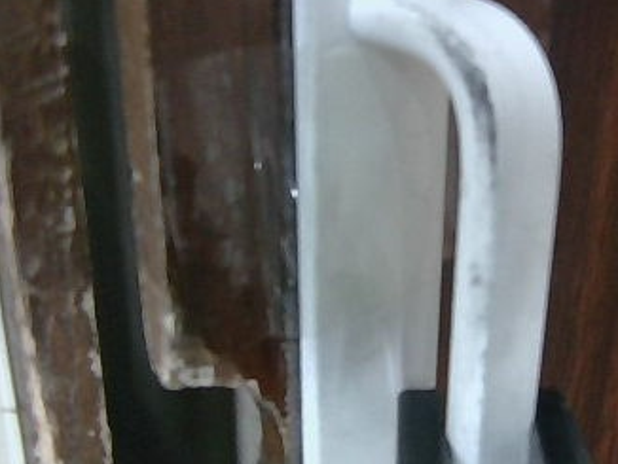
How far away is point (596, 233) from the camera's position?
0.724 feet

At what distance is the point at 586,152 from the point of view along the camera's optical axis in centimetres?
20.8

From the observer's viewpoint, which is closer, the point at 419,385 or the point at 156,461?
the point at 419,385

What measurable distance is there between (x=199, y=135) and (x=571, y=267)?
12.3 centimetres

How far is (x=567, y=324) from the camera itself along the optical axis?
0.23m

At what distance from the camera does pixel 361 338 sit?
0.14 meters

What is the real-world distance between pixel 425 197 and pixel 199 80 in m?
0.04

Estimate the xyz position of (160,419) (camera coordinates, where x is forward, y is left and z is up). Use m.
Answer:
(0.166, 0.027, -0.034)

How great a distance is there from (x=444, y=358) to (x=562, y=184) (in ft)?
0.25

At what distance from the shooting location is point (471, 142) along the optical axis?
111 millimetres

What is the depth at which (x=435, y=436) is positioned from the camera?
0.13 metres

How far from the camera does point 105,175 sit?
0.471ft

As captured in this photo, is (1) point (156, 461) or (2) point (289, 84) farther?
(1) point (156, 461)

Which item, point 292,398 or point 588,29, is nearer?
point 292,398

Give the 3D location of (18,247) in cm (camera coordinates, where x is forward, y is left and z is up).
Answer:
(14.1, 4.4, -0.2)

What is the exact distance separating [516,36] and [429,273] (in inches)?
1.73

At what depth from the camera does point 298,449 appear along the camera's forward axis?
15.7cm

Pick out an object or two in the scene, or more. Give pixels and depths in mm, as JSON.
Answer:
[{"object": "white handle", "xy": [491, 300], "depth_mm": 116}]
